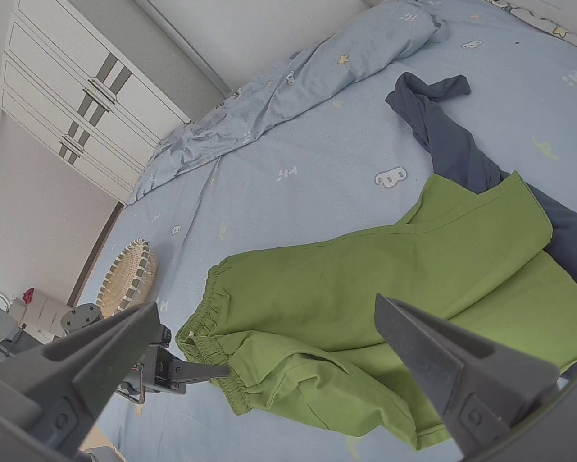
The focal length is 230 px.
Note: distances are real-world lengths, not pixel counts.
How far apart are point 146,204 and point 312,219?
2.984 ft

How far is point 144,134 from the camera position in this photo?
1336mm

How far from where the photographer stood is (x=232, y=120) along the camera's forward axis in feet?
2.326

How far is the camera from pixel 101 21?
702 mm

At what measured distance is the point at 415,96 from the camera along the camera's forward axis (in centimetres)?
32.3

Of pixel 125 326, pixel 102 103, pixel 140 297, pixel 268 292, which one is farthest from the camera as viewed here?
pixel 102 103

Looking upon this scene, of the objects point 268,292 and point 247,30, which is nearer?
point 268,292

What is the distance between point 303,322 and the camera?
0.964ft

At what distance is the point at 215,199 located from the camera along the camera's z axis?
0.622m

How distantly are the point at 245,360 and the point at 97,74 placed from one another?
1.658m

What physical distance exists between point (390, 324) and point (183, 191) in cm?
83.9

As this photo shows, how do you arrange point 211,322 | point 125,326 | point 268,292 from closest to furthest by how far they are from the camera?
1. point 125,326
2. point 268,292
3. point 211,322

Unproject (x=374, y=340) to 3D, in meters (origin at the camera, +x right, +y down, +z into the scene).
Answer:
(0.095, 0.122, 0.247)

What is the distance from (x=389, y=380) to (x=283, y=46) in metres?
1.704

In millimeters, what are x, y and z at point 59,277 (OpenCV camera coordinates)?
(-2854, 731, 2156)

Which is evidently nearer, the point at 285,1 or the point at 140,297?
the point at 140,297

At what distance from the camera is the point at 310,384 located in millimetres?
198

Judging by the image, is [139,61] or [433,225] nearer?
[433,225]

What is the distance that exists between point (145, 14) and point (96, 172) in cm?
148.9

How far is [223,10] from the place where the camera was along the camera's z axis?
1.029 m

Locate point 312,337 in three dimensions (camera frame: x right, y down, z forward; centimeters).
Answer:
(3.2, 13.3, 28.6)

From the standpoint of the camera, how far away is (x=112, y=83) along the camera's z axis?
0.982 meters

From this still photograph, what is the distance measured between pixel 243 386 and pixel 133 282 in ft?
1.233
